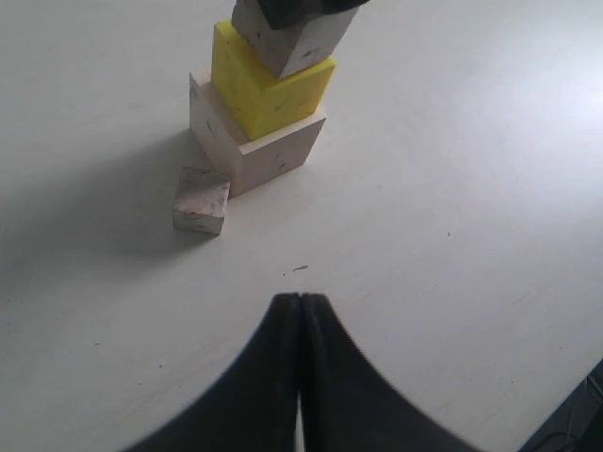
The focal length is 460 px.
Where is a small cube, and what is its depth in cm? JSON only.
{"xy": [202, 195], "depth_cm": 36.0}
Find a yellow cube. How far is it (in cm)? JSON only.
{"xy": [265, 104], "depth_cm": 30.6}
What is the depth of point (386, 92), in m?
0.494
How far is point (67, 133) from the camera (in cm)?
39.9
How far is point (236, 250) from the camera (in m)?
0.390
